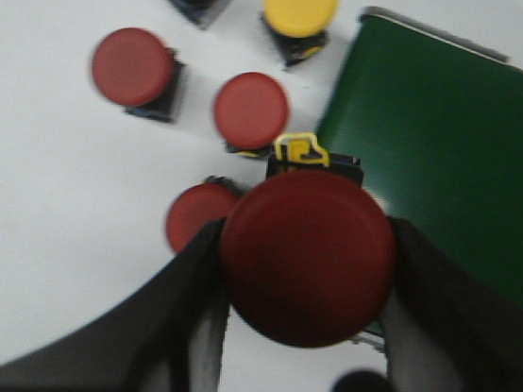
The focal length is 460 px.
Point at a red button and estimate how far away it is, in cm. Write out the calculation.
Pixel: (133, 65)
Opposite edges: (103, 39), (159, 95)
Size in the image = √((159 - 103)² + (95 - 39)²) = 79 px
Real size ≈ 3.7 cm
Depth = focal length × real size / size in the image = 460 × 3.7 / 79 = 21.5 cm
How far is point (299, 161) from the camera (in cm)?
16.4
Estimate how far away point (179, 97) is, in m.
0.283
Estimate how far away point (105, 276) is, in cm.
28.7
